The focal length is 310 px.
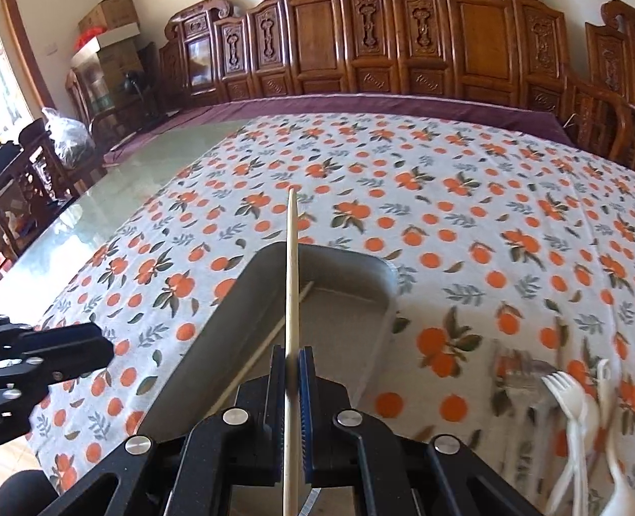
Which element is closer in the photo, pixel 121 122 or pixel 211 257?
pixel 211 257

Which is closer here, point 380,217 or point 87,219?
point 380,217

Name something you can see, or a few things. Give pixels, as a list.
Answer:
- glass tabletop (101,202)

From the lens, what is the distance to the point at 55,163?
0.902 m

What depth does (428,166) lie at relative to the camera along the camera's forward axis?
42.9 cm

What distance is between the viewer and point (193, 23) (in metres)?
1.272

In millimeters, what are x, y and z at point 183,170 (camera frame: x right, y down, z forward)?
(-266, -180, 571)

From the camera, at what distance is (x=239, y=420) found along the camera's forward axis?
73mm

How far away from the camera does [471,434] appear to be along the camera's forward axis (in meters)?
0.173

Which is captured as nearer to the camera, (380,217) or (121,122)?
(380,217)

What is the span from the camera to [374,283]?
251 mm

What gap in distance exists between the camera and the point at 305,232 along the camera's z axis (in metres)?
0.357

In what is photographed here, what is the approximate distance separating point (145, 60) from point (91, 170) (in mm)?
842

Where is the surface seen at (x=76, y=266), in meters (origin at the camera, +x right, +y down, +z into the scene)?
(-0.399, 0.007, 0.407)

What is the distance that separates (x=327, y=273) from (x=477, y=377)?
0.501ft

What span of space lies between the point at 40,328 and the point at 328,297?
0.417 m

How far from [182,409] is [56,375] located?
11.0 centimetres

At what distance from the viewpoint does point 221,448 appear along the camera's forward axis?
0.062 meters
